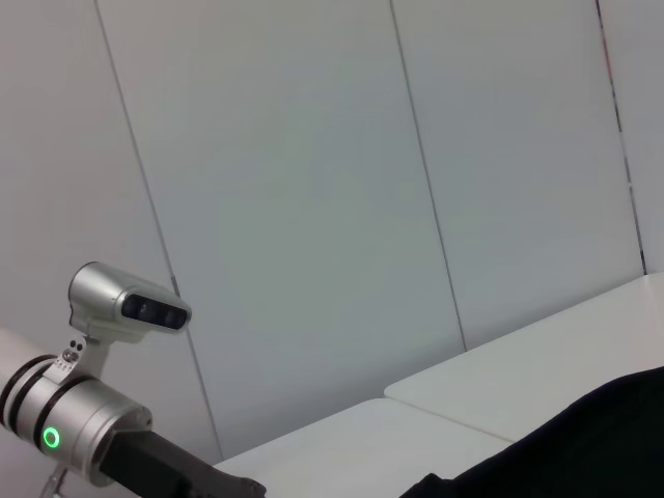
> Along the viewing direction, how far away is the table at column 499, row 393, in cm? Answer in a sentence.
From the viewpoint of this photo, the table at column 499, row 393 is 74.6 centimetres away.
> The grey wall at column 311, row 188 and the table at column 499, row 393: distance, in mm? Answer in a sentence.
The straight-line distance between the grey wall at column 311, row 188 and the table at column 499, row 393 is 357 millimetres.
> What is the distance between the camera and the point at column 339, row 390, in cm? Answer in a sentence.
The estimated depth of the point at column 339, row 390 from the camera is 88.2 centimetres.
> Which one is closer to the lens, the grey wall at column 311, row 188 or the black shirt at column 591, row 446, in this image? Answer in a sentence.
Of the grey wall at column 311, row 188 and the black shirt at column 591, row 446, the one in front from the camera's view is the black shirt.
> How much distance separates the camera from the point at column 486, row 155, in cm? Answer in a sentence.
Seen from the camera, the point at column 486, row 155 lies at a depth of 97.2 centimetres.
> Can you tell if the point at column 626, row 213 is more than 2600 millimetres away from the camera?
No
